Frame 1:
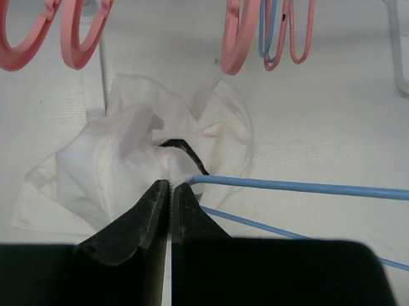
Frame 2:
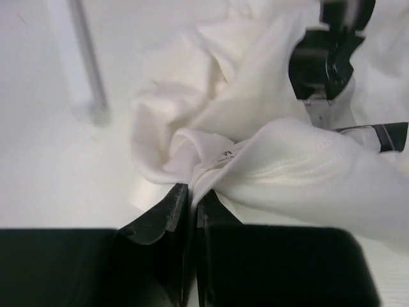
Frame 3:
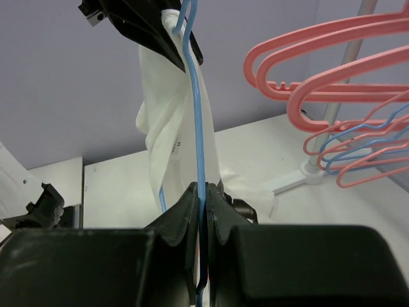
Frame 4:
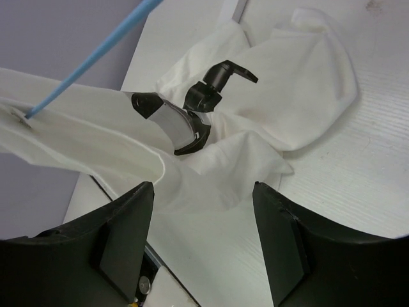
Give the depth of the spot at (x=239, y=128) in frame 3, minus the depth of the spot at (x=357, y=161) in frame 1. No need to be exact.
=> 25 centimetres
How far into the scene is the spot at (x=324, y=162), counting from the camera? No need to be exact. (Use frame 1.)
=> about 54 centimetres
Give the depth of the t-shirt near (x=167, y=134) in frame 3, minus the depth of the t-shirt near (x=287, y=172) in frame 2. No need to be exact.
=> 9 centimetres
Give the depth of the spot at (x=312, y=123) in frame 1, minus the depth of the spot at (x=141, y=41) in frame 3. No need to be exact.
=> 33 centimetres
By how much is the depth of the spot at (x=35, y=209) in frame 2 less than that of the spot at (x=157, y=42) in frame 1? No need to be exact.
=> 16 centimetres
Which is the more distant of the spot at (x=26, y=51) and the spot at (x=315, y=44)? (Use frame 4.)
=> the spot at (x=26, y=51)
